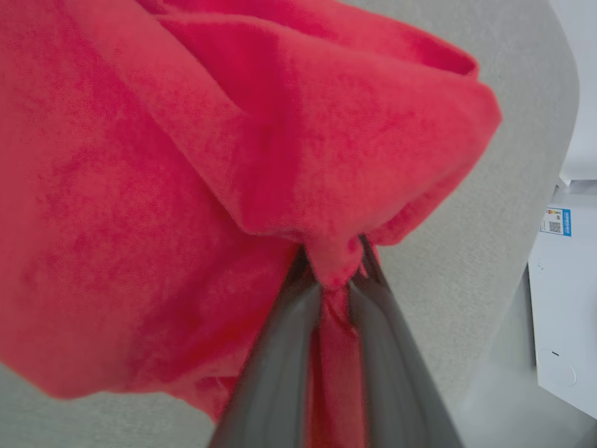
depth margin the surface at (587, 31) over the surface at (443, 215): 19.4 cm
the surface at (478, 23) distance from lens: 20.1 cm
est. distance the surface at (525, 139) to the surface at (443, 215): 11.6 cm
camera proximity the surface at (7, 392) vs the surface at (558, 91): the surface at (7, 392)
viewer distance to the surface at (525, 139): 23.5 cm
